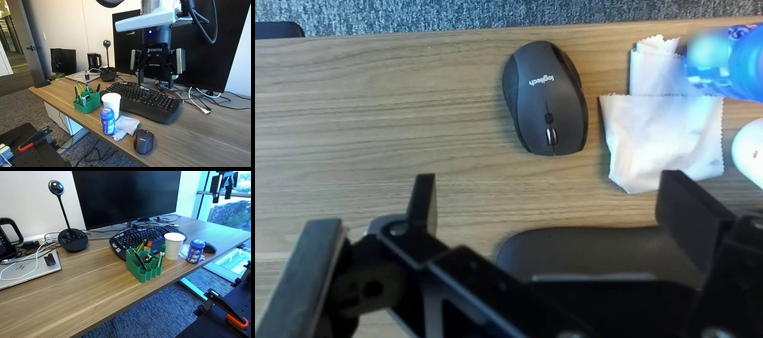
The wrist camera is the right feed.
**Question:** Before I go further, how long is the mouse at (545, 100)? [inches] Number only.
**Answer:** 4.0

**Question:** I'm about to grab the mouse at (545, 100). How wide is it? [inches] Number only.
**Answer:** 2.5

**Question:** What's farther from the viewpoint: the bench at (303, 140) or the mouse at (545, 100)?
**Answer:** bench

